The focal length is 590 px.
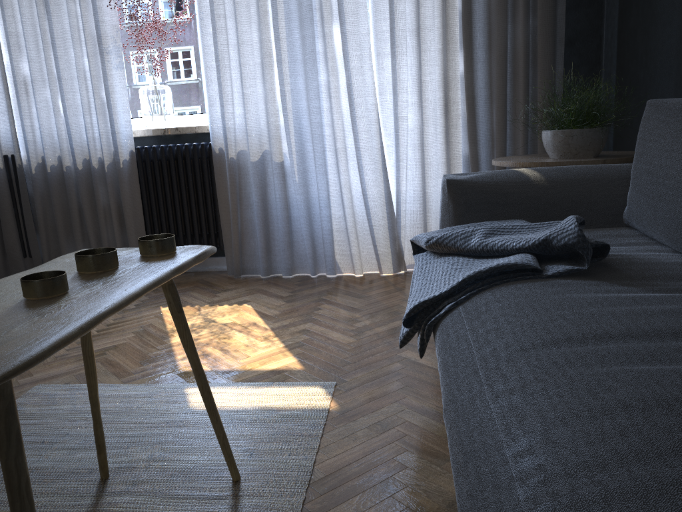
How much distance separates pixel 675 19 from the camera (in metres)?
2.22

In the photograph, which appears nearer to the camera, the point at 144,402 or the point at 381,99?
the point at 144,402

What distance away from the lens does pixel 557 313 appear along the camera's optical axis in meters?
1.08

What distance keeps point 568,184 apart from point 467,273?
0.70m

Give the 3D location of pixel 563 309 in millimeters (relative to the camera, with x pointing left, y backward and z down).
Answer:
(-412, -1094, 81)

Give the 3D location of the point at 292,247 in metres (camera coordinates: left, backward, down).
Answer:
(0.27, -3.22, -0.10)

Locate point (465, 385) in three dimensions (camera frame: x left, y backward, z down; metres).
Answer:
(-0.20, -0.97, 0.20)

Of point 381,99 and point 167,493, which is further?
point 381,99

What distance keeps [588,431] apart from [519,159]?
6.09ft

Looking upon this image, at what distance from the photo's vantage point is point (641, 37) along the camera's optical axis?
8.33ft

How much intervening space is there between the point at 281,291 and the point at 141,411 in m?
1.29

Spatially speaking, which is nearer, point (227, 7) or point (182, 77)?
point (227, 7)

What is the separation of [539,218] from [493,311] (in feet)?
2.70

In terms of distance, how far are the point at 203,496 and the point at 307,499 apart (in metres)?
0.23

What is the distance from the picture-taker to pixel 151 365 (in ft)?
6.82

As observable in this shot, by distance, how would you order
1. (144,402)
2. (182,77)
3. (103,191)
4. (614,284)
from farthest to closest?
(182,77)
(103,191)
(144,402)
(614,284)

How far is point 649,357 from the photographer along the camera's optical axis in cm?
86

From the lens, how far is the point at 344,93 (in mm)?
3030

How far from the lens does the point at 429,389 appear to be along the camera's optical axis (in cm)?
175

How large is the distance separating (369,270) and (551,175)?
1.44 meters

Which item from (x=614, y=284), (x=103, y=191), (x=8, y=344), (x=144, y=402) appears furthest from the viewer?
(x=103, y=191)

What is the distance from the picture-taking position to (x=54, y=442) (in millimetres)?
1567

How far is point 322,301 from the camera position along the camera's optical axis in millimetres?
2725
